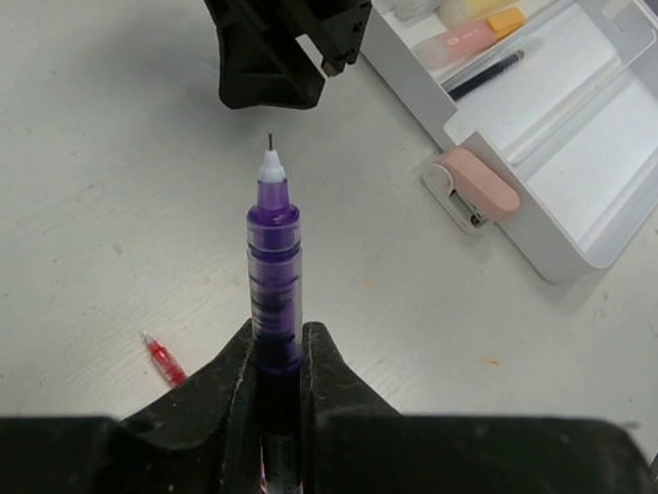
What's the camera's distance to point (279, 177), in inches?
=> That's 3.5 inches.
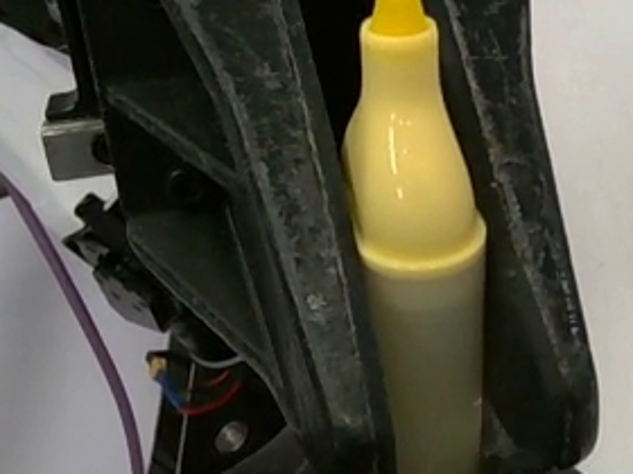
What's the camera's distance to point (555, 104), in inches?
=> That's 22.9 inches.
